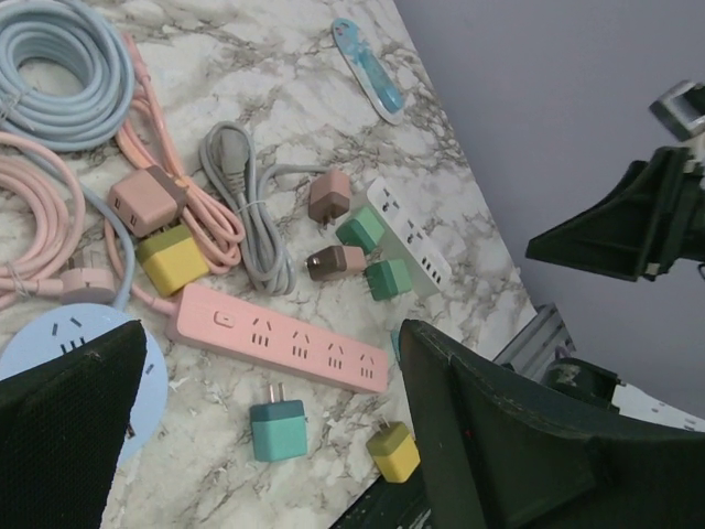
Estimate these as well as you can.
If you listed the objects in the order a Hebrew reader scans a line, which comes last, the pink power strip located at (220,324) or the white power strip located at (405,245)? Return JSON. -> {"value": "the pink power strip"}
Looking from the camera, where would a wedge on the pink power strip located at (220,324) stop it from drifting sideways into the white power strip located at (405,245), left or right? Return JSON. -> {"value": "right"}
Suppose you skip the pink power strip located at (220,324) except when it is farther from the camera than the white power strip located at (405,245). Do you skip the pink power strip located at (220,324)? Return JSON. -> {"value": "yes"}
